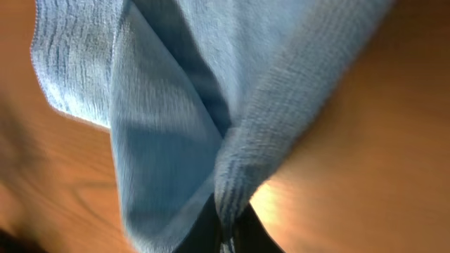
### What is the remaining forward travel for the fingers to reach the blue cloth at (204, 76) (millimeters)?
94 millimeters

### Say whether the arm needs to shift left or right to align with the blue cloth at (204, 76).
left

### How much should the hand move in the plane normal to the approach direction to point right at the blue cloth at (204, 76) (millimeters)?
left: 14 millimeters; up: 35 millimeters

